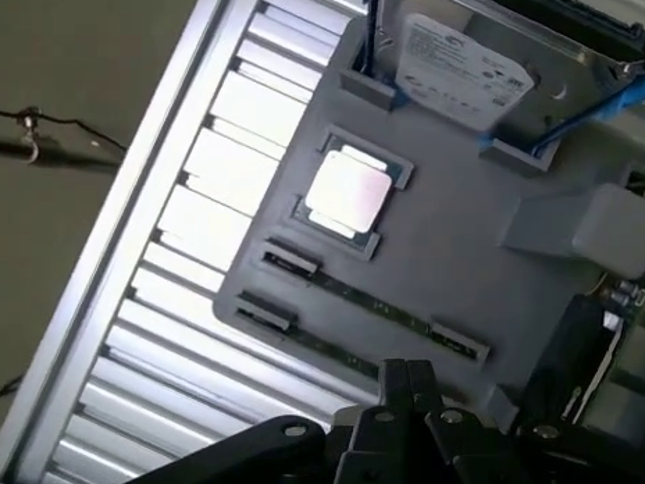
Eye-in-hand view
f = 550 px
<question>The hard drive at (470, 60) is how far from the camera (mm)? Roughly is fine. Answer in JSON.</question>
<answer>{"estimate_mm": 227}</answer>
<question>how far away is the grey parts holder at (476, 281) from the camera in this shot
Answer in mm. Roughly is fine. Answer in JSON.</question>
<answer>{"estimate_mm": 329}</answer>
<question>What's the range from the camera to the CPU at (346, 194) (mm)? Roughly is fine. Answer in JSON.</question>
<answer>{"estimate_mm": 321}</answer>
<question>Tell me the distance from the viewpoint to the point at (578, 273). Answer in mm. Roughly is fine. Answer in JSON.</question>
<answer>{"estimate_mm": 324}</answer>
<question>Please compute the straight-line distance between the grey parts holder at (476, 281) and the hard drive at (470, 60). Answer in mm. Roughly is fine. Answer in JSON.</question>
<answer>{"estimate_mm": 148}</answer>
